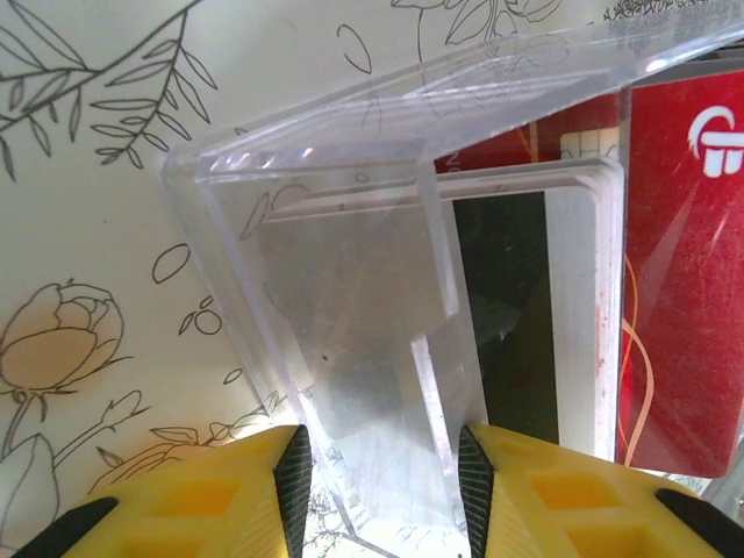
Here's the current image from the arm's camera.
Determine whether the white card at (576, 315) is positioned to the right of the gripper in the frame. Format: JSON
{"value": true}
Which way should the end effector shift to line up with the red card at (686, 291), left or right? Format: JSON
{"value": "right"}
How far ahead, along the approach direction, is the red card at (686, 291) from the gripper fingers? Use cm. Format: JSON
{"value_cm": 0.7}
